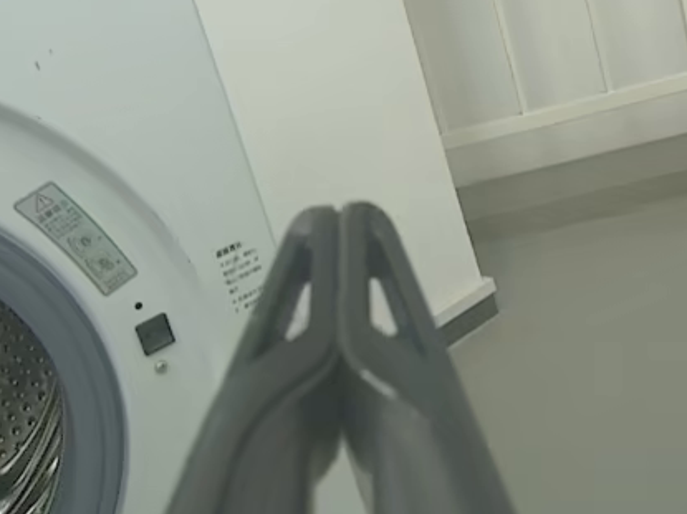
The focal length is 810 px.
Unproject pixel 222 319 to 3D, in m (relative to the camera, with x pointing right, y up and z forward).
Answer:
(-0.081, -0.041, 0.549)

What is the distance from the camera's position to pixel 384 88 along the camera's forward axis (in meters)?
1.318

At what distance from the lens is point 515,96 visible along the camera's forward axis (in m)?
2.002

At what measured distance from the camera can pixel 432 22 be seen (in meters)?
1.994

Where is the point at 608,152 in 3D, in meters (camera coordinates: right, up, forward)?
(0.638, 0.253, 1.925)

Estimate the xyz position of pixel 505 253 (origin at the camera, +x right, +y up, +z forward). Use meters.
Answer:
(0.362, 0.009, 1.817)

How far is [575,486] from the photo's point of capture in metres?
1.024

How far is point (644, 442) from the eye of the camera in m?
1.060

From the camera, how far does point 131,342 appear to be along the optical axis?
1.762 feet

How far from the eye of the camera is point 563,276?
1.605 metres

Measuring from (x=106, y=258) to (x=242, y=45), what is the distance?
71.3 centimetres

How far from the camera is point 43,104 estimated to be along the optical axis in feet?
1.550

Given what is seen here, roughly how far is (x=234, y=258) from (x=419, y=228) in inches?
34.48

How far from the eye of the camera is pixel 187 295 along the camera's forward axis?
1.795 feet
